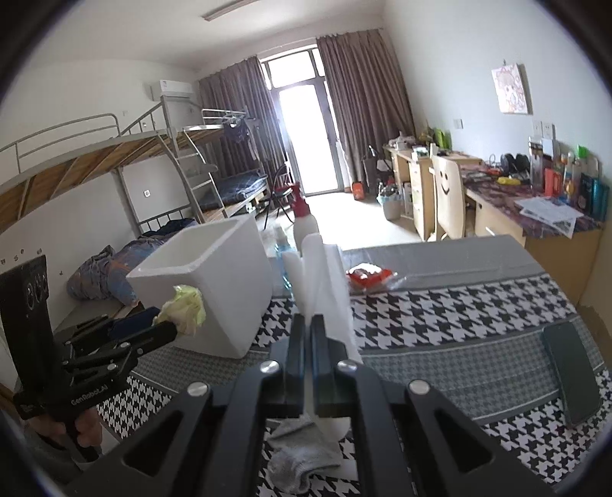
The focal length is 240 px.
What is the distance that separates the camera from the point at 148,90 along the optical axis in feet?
6.747

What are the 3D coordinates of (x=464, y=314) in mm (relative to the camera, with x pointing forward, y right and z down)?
(281, 233, 80)

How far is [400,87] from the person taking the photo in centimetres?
258.0

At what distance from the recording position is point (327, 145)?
3.455m

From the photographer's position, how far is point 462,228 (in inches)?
33.89

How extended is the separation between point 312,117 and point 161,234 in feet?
9.391

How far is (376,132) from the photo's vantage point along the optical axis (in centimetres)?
305.1

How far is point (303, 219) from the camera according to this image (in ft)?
1.136

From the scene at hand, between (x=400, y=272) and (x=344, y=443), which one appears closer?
(x=344, y=443)

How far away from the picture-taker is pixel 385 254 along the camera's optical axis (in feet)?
1.557

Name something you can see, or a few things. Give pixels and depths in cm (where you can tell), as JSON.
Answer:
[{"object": "dark phone", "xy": [571, 371]}, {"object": "grey sock", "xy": [301, 455], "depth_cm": 16.2}]

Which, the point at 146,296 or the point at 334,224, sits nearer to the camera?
the point at 146,296

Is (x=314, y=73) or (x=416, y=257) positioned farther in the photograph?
(x=314, y=73)

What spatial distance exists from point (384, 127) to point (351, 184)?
3.526ft

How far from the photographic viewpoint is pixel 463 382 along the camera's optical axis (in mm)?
196

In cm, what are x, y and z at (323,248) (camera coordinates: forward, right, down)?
(14.0, 1.0, -0.7)

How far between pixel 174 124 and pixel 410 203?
344.6 cm

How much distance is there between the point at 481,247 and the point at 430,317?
24.8 cm
